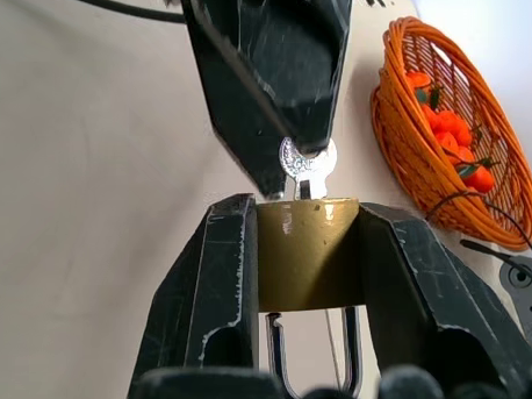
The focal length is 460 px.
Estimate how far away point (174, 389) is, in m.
0.050
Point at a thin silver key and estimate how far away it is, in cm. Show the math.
Pixel: (309, 171)
Edge pixels: (284, 168), (332, 168)
Apparent size = 332 - 284 = 48 px
Real size ≈ 1.1 cm
Depth = focal length × real size / apparent size = 460 × 1.1 / 48 = 10.5 cm
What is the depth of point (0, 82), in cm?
21.6
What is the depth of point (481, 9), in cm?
69.8
